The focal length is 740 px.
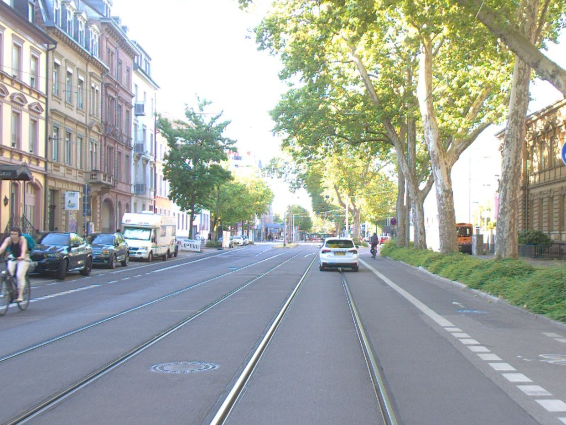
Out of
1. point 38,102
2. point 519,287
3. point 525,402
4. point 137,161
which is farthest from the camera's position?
point 137,161

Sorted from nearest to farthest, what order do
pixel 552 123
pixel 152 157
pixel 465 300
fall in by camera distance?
pixel 465 300 → pixel 552 123 → pixel 152 157

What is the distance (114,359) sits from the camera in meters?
9.30

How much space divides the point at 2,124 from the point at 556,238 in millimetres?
35394

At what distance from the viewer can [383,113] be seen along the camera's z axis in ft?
136

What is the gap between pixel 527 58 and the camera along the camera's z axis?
1605cm

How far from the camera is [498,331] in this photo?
39.1 feet

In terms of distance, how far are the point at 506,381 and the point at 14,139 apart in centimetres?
3758

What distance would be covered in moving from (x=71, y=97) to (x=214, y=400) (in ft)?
149

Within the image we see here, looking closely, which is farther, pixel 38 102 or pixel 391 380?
pixel 38 102

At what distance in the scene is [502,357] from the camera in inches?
366

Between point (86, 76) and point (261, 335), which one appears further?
point (86, 76)

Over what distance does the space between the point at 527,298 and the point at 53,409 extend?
1167cm

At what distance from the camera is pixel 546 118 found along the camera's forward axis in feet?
172

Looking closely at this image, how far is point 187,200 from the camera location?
2821 inches

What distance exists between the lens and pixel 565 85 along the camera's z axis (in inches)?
602

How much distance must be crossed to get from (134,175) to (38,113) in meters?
24.3

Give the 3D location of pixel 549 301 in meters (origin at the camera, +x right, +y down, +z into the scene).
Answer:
(5.33, 1.71, 14.33)

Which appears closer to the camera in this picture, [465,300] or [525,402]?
[525,402]

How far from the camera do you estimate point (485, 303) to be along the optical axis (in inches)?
689

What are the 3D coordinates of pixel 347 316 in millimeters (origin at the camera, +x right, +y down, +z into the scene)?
(1223, 1890, 13962)

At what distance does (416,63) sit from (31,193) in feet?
106

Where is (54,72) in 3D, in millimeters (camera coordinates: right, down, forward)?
(-13800, -8081, 46476)
